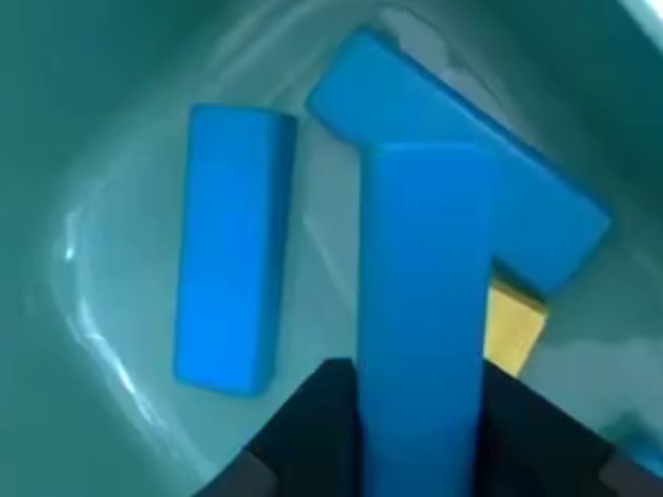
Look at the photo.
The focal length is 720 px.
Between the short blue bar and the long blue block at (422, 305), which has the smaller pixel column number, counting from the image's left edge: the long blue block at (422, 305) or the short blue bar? The short blue bar.
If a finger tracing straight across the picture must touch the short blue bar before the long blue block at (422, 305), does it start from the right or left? Left.
